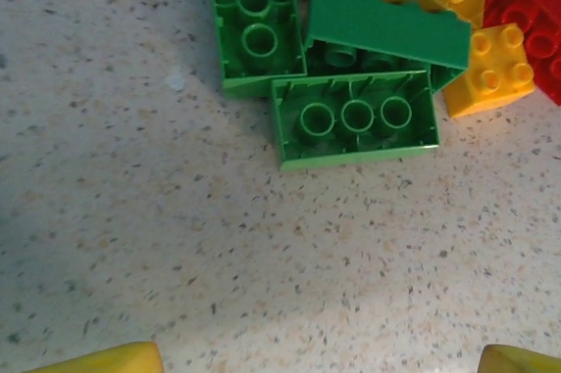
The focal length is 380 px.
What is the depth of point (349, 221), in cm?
16.7
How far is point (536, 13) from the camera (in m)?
0.158
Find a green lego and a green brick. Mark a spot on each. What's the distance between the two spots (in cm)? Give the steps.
Green lego: at (338, 119), depth ≈ 14.7 cm
Green brick: at (360, 33), depth ≈ 13.8 cm
Gap across the image ≈ 3.0 cm
Depth gap = 14.7 - 13.8 = 0.9 cm
Straight-line distance = √(gap across the image² + depth gap²) = √(3.0² + 0.9²) = 3.1 cm
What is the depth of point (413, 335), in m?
0.170
